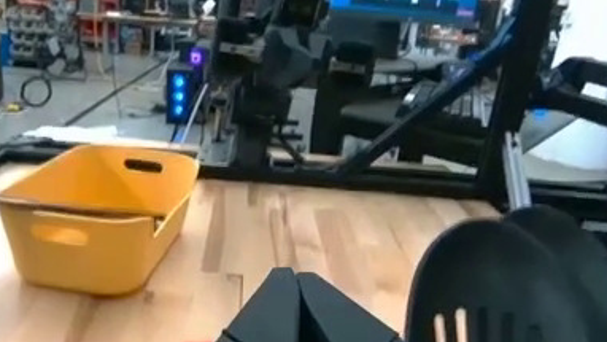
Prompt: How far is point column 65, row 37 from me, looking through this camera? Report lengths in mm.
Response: ~3958 mm

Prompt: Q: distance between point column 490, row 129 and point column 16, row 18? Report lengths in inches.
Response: ~161.4 in

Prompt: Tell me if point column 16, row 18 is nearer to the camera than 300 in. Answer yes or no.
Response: Yes

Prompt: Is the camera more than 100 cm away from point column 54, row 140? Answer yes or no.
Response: No

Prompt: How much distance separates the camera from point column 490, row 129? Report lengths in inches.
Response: ~31.1 in

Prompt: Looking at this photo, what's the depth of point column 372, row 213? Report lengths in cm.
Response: ~63.1 cm

